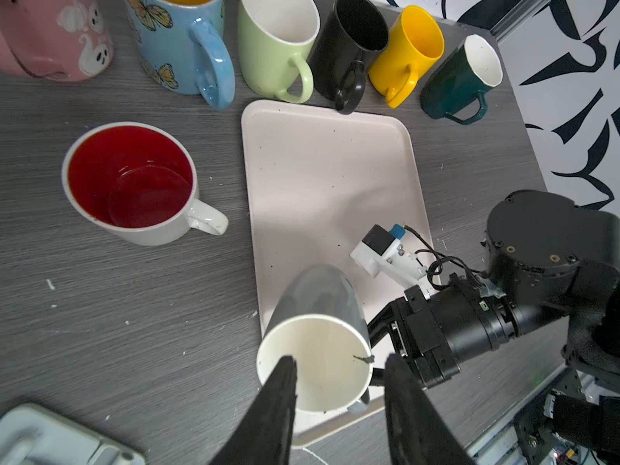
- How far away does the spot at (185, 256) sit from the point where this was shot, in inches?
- Around 11.6 in
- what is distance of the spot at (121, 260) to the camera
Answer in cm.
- Around 27.6 cm
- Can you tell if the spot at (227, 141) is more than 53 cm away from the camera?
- No
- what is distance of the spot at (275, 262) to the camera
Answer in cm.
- Around 32.0 cm
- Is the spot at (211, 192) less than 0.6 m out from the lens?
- Yes
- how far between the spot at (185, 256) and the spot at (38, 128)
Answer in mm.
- Around 171 mm
